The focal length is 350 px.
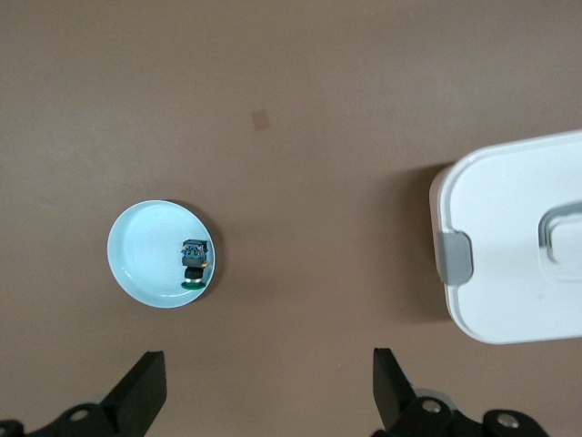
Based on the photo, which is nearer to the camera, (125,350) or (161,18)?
(161,18)

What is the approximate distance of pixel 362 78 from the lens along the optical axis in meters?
0.527

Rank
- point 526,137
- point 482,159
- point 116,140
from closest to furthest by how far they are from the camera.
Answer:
point 482,159, point 526,137, point 116,140

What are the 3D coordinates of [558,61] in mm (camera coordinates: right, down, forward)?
(379, -230, 501)

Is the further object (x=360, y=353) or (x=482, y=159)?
(x=360, y=353)

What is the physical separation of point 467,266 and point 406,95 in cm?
27.1

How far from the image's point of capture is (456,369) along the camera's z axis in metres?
0.595

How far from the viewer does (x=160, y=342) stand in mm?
632

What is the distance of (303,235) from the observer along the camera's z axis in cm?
57.6

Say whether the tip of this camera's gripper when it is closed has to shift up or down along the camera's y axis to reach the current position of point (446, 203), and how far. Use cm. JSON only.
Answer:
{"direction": "up", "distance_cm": 8.4}

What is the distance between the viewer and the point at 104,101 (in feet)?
1.849

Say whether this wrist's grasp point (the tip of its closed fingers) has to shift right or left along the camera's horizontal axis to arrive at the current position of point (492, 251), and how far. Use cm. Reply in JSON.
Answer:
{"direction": "right", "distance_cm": 24.0}

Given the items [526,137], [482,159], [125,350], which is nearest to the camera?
[482,159]

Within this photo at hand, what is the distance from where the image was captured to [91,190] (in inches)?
23.29

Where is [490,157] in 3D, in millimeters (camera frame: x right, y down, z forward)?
(217, -71, 386)

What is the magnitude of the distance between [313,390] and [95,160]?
1.783ft

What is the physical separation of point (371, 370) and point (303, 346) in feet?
0.410

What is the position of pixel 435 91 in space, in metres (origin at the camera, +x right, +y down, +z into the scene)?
(0.210, -0.195, 0.521)

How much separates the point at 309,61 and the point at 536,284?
1.396 feet

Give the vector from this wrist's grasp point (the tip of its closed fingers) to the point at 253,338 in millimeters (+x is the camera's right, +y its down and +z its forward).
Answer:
(-61, 140, 451)

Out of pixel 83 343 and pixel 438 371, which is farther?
pixel 83 343

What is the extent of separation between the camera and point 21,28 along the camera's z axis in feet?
1.817

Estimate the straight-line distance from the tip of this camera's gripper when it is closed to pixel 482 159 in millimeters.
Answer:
339

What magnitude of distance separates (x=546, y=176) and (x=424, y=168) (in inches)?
7.02

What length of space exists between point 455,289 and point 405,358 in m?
0.236

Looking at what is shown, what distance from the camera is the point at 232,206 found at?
577mm

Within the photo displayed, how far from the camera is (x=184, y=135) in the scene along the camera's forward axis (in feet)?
1.847
